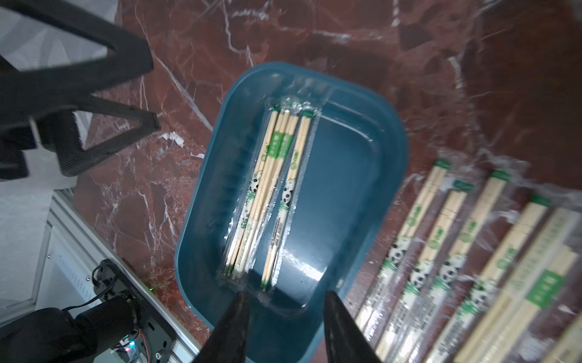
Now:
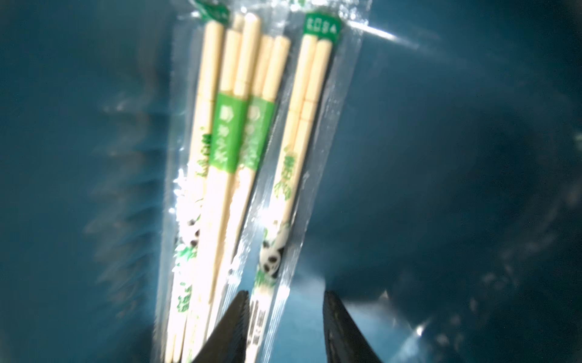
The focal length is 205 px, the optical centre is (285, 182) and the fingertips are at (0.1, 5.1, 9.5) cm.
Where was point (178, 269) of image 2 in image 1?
[245, 203]
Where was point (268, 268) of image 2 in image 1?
[285, 200]
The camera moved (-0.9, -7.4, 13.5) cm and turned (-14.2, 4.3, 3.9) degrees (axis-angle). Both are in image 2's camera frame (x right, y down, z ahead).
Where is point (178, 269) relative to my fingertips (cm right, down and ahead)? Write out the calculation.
Match in image 1: (245, 203)
Lens distortion: small
Without the rotation = (245, 203) rotated by (14.2, -4.3, -3.9) degrees = (228, 155)
Disparity in y = 155 - 269 = -114 px
Pixels from centre = 155 - 182 = -27 px
Depth = (focal length * move down - pixels from centre * move ahead) / disparity = (205 * (-7.4) - (-27) * 13.5) / (-114) = (-1517 - (-364.5)) / (-114) = -1152.5 / (-114) = 10.1 cm
Right of the camera ≈ -5.2 cm
Down from the camera ≈ 4.1 cm
From the fingertips = (right, down, depth) - fingertips = (-5.2, 4.1, 10.1) - (0.1, 5.1, 9.5) = (-5.3, -1.0, 0.6) cm
If I closed now, would that point be between the fingertips? no
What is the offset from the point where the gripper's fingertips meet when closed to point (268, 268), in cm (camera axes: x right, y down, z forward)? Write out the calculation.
Match in image 1: (285, 200)
Lens distortion: small
Without the rotation = (285, 200) rotated by (14.2, -4.3, -3.9) degrees = (269, 149)
Disparity in y = 149 - 268 = -119 px
Pixels from centre = 149 - 182 = -33 px
Depth = (focal length * move down - pixels from centre * move ahead) / disparity = (205 * (-7.4) - (-33) * 13.5) / (-119) = (-1517 - (-445.5)) / (-119) = -1071.5 / (-119) = 9.0 cm
Right of the camera ≈ -0.7 cm
Down from the camera ≈ 3.5 cm
From the fingertips = (right, down, depth) - fingertips = (-0.7, 3.5, 9.0) - (0.1, 5.1, 9.5) = (-0.8, -1.6, -0.5) cm
If I closed now, would that point be between the fingertips? maybe
